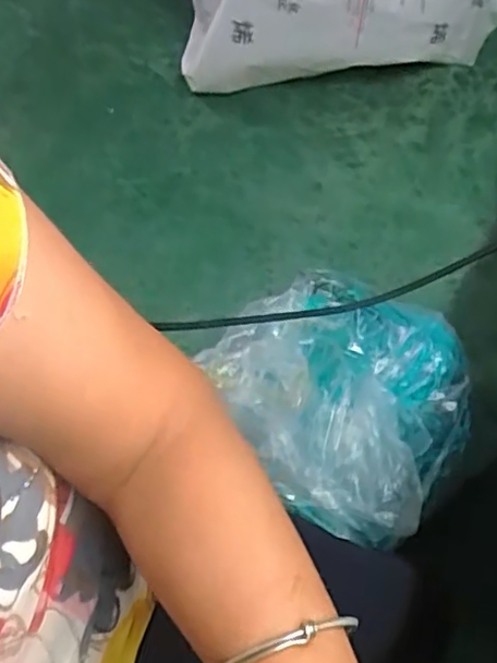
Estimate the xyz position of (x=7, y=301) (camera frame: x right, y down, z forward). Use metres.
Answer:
(-0.080, -0.010, 0.227)

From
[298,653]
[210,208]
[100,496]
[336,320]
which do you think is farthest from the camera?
[210,208]

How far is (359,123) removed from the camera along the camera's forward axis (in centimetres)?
151.6

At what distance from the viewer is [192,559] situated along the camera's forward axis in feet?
0.875

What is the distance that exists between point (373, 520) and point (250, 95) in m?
1.064

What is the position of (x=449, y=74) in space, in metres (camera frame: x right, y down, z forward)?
(0.465, -0.590, 1.522)

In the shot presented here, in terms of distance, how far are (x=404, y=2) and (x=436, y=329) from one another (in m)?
0.838

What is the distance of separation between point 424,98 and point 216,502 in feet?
4.671

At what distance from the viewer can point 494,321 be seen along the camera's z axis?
122.4 centimetres

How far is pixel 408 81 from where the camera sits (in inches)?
58.92

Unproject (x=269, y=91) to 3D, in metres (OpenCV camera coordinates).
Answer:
(0.051, -0.537, 1.498)

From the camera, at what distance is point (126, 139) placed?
1543mm

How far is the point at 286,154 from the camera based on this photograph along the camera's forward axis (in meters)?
1.458

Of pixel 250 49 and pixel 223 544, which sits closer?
pixel 223 544

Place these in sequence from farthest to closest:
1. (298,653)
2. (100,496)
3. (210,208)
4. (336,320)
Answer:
1. (210,208)
2. (336,320)
3. (100,496)
4. (298,653)

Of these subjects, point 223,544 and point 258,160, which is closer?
point 223,544

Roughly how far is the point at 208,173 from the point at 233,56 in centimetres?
27.0

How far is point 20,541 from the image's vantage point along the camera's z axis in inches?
11.04

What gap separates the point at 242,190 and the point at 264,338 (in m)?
0.613

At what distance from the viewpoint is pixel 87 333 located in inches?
10.40

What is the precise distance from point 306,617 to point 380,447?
1.970 feet

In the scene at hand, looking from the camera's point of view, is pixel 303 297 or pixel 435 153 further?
pixel 435 153

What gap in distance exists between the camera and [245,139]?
1489mm
